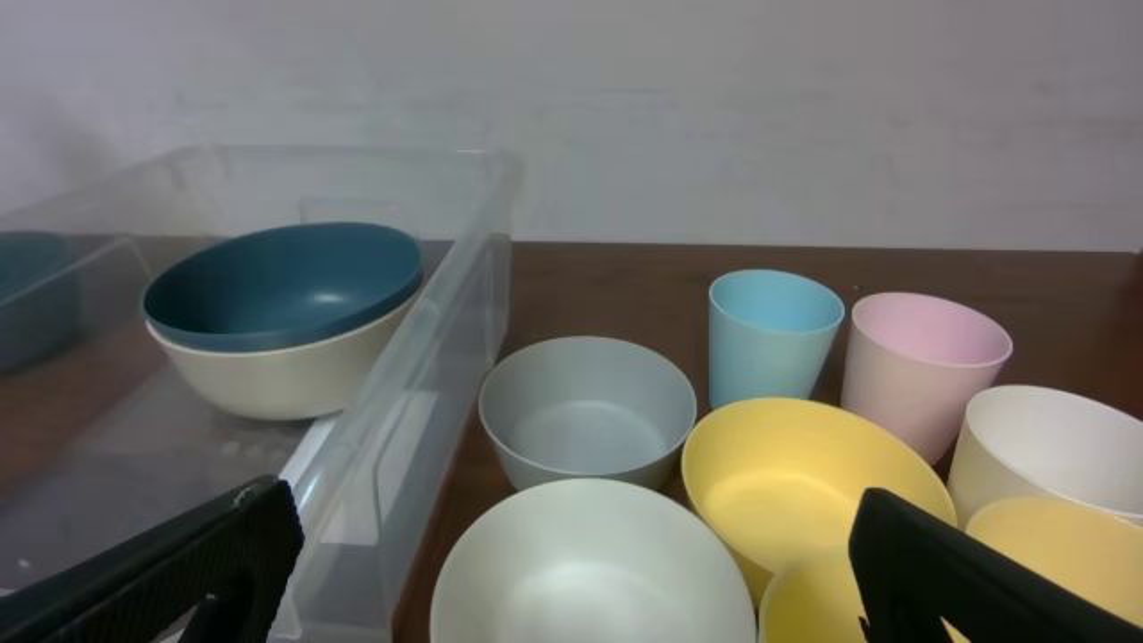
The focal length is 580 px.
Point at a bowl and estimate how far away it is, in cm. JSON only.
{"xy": [590, 563], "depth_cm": 27.0}
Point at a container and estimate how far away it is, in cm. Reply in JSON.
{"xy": [120, 452], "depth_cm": 35.2}
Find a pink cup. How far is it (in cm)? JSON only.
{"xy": [938, 367], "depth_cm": 28.7}
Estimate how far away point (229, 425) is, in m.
0.372
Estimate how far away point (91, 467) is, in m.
0.342
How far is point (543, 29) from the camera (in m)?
0.514
